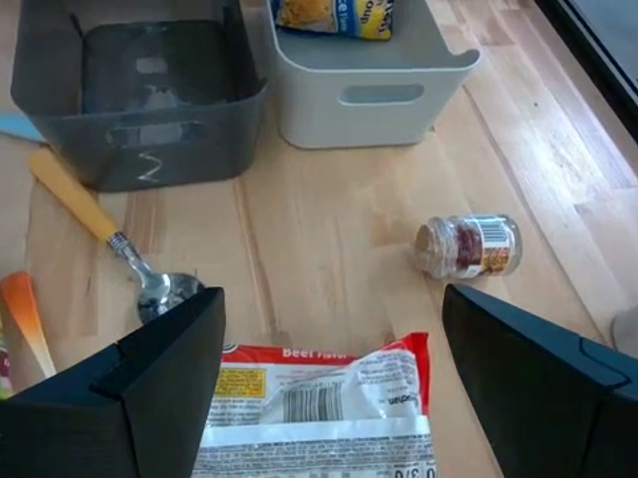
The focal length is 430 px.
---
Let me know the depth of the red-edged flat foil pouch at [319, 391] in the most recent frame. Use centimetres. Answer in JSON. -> {"result_cm": 21.7}
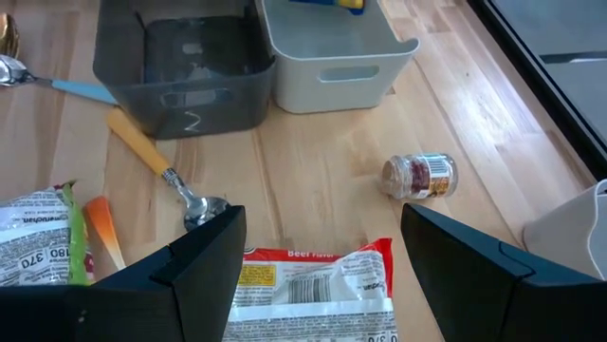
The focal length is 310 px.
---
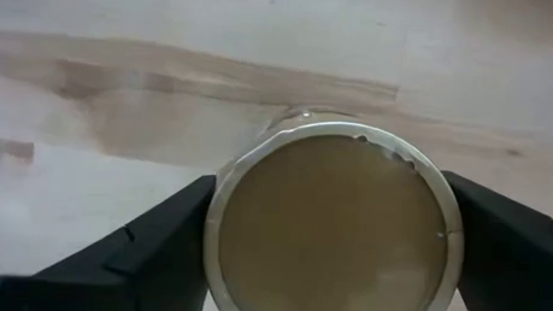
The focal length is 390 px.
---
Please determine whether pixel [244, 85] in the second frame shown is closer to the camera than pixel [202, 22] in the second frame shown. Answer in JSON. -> {"result": true}
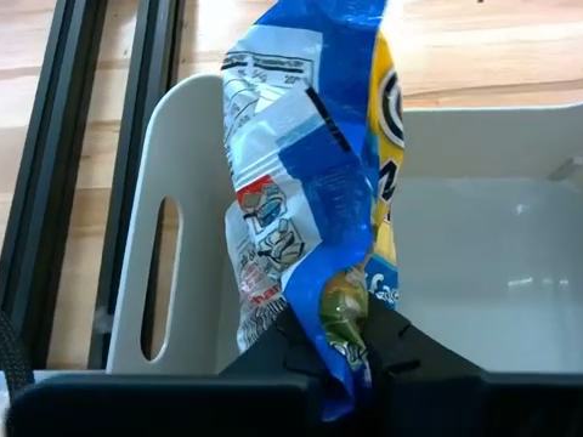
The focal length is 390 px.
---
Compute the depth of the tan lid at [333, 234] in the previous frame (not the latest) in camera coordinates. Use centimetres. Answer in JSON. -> {"result_cm": 8.7}
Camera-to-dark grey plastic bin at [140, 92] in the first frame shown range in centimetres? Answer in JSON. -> {"result_cm": 33.8}
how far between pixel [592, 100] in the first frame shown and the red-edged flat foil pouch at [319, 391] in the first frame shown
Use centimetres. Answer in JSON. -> {"result_cm": 38.1}
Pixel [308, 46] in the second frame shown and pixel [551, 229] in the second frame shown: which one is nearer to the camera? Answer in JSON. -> {"result": "pixel [551, 229] in the second frame shown"}
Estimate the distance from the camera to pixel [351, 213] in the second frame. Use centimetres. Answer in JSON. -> {"result_cm": 28.2}
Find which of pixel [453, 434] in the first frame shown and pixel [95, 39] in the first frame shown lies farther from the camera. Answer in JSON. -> {"result": "pixel [95, 39] in the first frame shown"}
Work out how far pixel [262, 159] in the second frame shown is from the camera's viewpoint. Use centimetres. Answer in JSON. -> {"result_cm": 29.9}
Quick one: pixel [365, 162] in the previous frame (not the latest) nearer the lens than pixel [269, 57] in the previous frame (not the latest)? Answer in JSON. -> {"result": true}
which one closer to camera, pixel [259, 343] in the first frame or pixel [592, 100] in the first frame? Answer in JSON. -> {"result": "pixel [259, 343] in the first frame"}
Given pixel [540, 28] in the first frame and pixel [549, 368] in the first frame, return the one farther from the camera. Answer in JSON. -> {"result": "pixel [540, 28] in the first frame"}
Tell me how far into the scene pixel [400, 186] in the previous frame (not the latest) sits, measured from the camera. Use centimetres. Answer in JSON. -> {"result_cm": 8.5}
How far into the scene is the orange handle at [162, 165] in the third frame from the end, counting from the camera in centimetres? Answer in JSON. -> {"result_cm": 27.7}
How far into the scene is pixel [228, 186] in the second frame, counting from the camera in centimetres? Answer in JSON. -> {"result_cm": 28.1}
